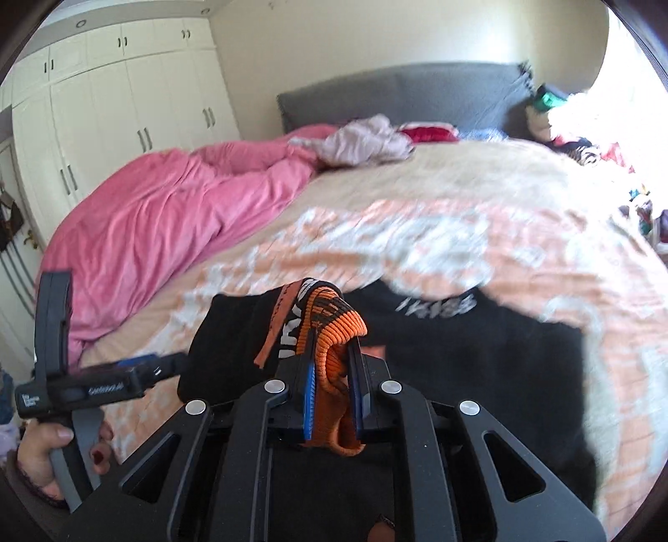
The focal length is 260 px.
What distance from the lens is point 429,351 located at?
0.247 meters

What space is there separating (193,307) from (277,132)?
7.941 feet

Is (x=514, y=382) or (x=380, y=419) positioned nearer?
(x=380, y=419)

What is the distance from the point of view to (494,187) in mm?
602

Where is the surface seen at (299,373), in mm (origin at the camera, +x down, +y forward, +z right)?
(36, 88, -12)

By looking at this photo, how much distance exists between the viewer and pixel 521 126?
4.016 ft

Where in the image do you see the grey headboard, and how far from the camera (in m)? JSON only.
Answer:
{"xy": [397, 92], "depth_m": 1.533}

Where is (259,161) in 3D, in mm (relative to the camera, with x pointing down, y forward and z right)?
(-465, 953, -299)

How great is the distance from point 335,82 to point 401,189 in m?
1.643

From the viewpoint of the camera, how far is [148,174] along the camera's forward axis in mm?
567

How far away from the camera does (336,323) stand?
11.4 cm

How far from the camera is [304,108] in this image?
1882mm

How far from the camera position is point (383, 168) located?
0.985 m

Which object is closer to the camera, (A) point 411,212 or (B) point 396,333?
(B) point 396,333

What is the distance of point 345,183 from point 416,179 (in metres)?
0.259

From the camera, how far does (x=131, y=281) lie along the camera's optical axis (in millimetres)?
455

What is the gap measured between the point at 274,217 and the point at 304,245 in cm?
28.9

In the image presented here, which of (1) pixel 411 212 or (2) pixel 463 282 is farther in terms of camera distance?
(1) pixel 411 212
